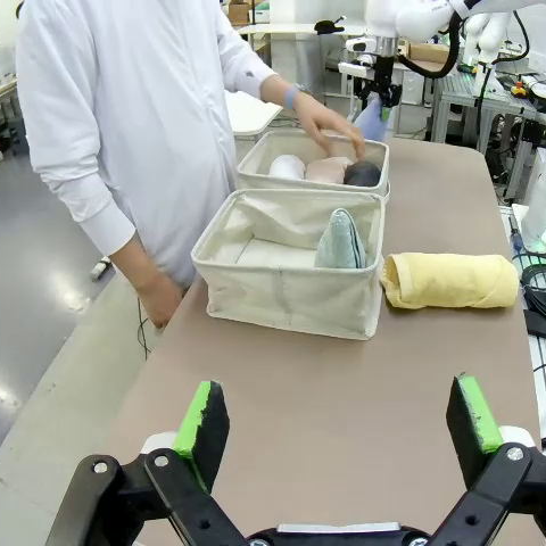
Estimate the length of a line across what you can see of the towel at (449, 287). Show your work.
True size ~ 8.8 cm
Edge pixels: (449, 255), (449, 307)
Apparent size = 307 - 255 = 52 px
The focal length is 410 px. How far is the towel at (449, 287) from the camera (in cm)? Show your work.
Distance from the camera = focal length * true size / apparent size = 410 * 8.8 / 52 = 69.4 cm
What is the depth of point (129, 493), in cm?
9.0
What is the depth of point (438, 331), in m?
0.647
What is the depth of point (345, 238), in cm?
53.3
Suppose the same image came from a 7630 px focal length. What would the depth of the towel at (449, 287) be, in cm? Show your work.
Distance from the camera = focal length * true size / apparent size = 7630 * 8.8 / 52 = 1291.2 cm
